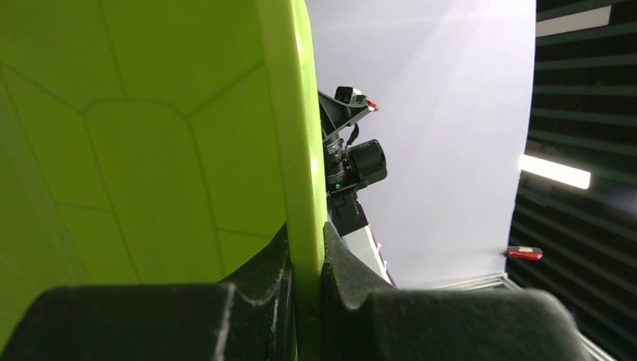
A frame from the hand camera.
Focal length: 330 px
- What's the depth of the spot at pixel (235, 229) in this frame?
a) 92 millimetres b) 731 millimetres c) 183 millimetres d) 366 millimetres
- c
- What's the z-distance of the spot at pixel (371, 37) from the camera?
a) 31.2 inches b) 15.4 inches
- a
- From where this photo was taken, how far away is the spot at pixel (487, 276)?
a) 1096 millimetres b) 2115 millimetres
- a
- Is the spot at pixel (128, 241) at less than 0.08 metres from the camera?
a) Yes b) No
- b
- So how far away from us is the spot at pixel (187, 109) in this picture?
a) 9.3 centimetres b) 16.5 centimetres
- b
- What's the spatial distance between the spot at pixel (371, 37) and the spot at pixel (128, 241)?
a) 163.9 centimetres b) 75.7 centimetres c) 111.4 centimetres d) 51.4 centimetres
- b
